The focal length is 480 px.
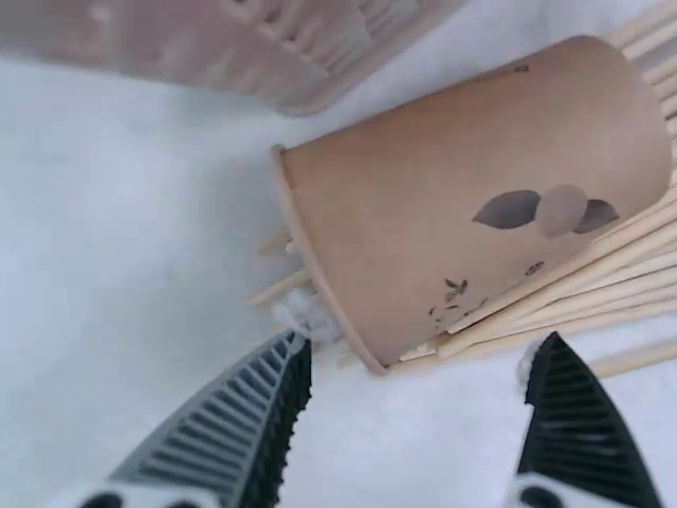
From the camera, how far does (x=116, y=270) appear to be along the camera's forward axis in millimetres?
218

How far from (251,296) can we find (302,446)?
2.90 inches

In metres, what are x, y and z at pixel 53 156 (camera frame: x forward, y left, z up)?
(0.206, 0.117, 0.040)

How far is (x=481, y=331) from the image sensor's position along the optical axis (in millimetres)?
194

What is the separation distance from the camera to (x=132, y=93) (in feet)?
0.64

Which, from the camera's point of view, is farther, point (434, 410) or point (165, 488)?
point (434, 410)

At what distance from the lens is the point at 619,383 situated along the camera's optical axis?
21.0 centimetres

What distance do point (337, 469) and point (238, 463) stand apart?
0.15 m

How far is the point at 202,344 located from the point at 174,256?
0.142ft

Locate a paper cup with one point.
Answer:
[467,200]

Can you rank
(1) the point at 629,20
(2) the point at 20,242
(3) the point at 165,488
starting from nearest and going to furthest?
(3) the point at 165,488
(1) the point at 629,20
(2) the point at 20,242

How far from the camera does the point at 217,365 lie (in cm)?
22.5

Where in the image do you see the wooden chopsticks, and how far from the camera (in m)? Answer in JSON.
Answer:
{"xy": [624, 265], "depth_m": 0.185}

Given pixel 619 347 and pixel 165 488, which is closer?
pixel 165 488

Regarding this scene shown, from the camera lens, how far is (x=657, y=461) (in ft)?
0.72

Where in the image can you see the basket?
(264, 54)

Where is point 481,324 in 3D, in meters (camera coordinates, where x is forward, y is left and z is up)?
(0.194, -0.062, -0.030)

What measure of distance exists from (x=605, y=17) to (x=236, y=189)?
148 mm

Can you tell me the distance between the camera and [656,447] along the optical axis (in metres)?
0.22

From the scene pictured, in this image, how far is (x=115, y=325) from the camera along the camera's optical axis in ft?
0.74
